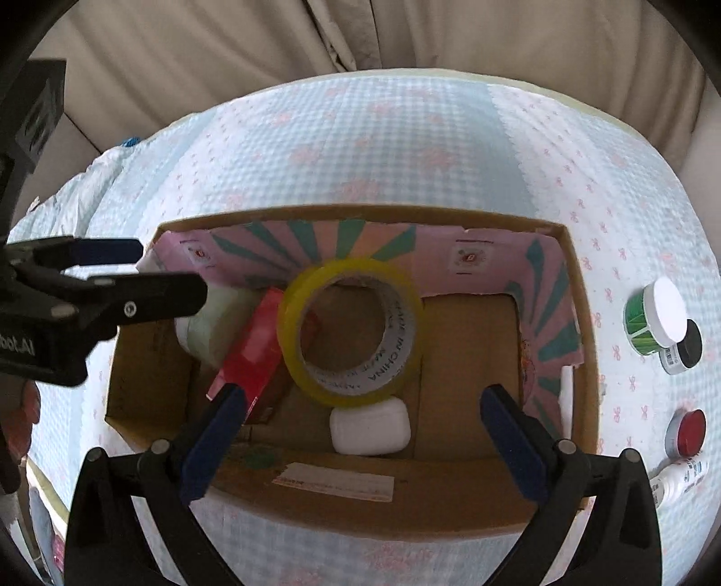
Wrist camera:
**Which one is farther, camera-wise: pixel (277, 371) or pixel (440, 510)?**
pixel (277, 371)

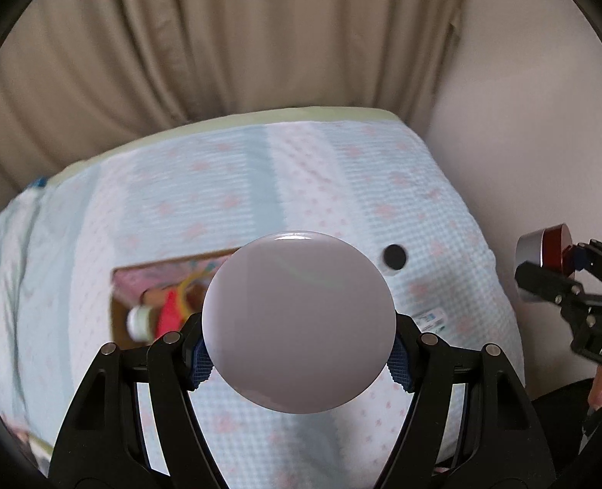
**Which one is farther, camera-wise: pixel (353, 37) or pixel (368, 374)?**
pixel (353, 37)

